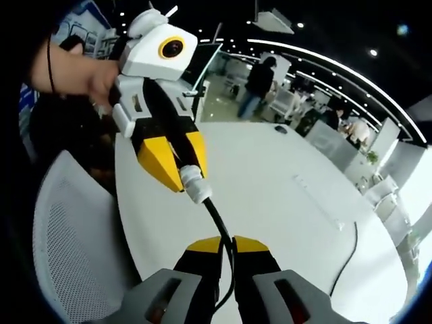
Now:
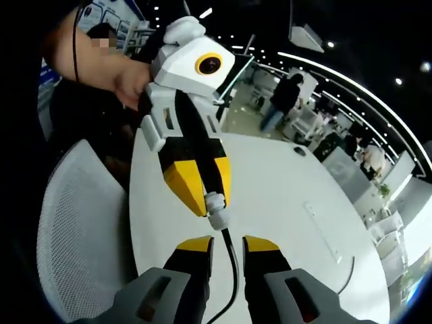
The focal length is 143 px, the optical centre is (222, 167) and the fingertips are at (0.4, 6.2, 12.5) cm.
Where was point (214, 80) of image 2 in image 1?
[179, 63]
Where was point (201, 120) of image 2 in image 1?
[170, 101]
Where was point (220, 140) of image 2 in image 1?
[192, 115]
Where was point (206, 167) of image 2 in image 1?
[178, 141]
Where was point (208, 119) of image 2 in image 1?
[178, 100]
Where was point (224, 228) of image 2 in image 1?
[204, 198]
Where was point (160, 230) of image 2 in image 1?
[154, 227]
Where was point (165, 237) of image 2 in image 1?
[160, 234]
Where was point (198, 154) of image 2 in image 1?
[167, 130]
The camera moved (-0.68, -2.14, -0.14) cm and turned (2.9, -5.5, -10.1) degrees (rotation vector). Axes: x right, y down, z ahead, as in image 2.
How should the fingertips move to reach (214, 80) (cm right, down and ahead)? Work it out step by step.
In image 1: (179, 63)
Lens distortion: too large to triangulate
Estimated depth: about 13.7 cm
Right of the camera: about -0.8 cm
Down from the camera: about -9.6 cm
From the fingertips = (right, down, depth) - fingertips = (-0.8, -9.6, 13.7) - (0.4, 6.2, 12.5) = (-1.2, -15.8, 1.2) cm
Between the fingers? no
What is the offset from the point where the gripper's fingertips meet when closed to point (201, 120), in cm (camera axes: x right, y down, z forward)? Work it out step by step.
In image 1: (170, 101)
Lens distortion: too large to triangulate
Estimated depth: about 14.6 cm
Right of the camera: about -2.2 cm
Down from the camera: about -5.1 cm
From the fingertips = (right, down, depth) - fingertips = (-2.2, -5.1, 14.6) - (0.4, 6.2, 12.5) = (-2.6, -11.3, 2.1) cm
Between the fingers? no
